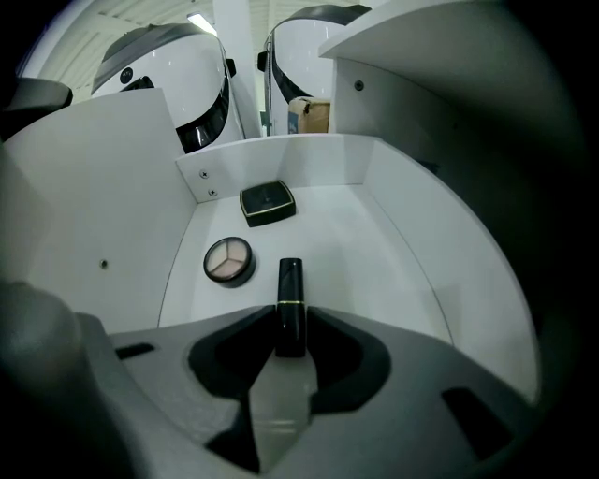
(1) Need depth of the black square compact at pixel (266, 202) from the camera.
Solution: 16.7 centimeters
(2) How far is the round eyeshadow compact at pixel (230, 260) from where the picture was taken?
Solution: 12.5 centimeters
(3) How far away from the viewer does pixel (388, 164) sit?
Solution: 14.8 centimeters
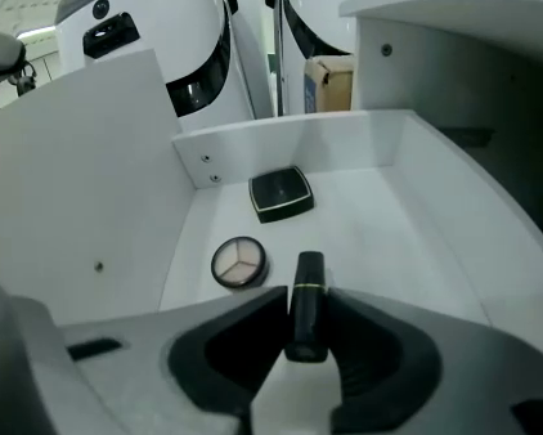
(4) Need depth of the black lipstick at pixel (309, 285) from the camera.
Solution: 11.4 centimeters
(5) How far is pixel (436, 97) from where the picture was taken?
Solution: 16.7 centimeters
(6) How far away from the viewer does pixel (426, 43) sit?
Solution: 12.2 centimeters
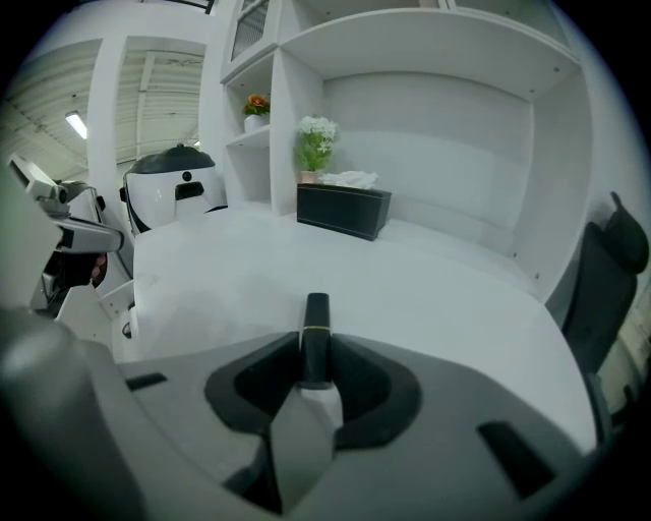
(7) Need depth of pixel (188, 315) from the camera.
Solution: 11.9 centimeters
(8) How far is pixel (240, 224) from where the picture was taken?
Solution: 36.1 centimeters
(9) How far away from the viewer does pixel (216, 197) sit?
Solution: 78.2 centimeters
